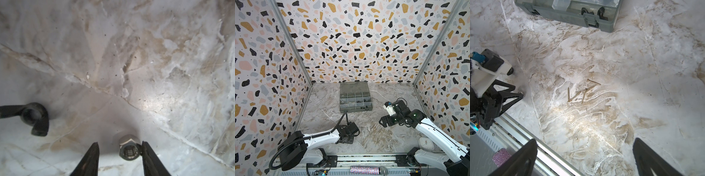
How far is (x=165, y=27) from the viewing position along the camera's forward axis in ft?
0.266

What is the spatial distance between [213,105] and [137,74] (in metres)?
0.083

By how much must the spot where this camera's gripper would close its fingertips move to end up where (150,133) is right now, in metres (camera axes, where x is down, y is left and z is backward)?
(-0.011, -0.032, -0.009)

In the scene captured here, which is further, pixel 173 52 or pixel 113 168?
pixel 113 168

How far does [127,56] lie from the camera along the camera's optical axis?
0.085m

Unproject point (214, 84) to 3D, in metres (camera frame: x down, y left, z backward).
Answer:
(-0.003, -0.091, -0.090)

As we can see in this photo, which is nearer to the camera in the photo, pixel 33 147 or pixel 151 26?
pixel 151 26

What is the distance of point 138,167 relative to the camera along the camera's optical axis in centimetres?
10.9

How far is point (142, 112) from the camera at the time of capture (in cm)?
9.6

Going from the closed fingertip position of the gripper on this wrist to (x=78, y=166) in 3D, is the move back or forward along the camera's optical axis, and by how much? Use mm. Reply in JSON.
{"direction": "back", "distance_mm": 27}

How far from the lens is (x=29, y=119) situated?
8.8 centimetres

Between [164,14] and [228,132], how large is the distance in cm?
13.1

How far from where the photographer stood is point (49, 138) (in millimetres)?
101

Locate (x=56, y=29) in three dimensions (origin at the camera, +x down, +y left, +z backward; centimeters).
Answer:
(-4.3, 4.7, -8.1)

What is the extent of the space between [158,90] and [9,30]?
13.0 centimetres

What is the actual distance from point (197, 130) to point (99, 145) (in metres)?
0.105

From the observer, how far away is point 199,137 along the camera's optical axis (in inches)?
3.99

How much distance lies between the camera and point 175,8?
0.257 ft

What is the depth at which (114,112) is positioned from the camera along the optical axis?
95 mm

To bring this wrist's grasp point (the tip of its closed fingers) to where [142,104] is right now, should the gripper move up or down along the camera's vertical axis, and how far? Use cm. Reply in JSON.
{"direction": "up", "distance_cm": 4.0}

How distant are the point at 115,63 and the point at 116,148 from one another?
82mm

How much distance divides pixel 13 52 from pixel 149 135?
140 millimetres

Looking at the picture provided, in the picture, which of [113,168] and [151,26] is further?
[113,168]

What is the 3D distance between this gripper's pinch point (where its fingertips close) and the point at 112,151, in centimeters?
1.8

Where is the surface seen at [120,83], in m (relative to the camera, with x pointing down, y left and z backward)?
(-0.004, -0.003, -0.090)
